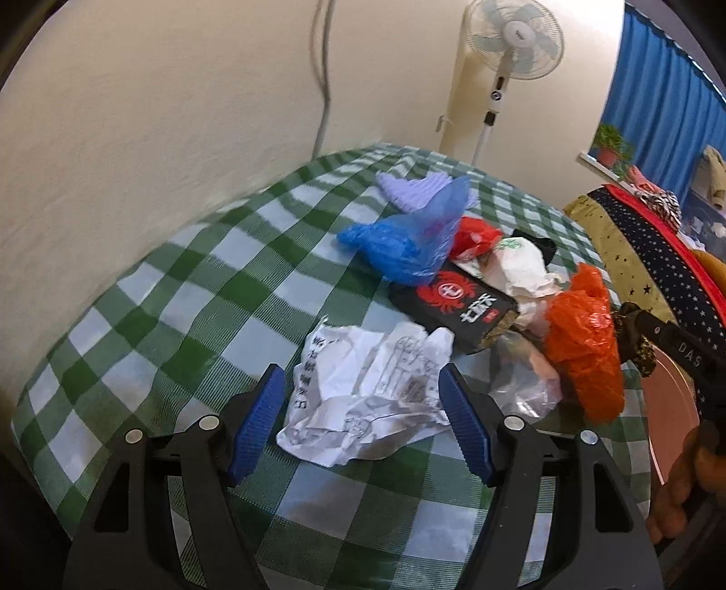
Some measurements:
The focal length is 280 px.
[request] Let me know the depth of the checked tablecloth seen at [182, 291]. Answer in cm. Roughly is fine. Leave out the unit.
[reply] 15
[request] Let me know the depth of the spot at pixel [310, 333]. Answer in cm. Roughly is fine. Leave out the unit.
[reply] 15
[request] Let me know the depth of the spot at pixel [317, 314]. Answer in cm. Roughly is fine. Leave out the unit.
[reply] 17
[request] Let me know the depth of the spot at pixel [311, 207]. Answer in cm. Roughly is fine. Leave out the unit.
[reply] 26
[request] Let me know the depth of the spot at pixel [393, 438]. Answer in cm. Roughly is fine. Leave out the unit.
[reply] 12
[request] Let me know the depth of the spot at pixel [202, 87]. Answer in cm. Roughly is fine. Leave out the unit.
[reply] 15
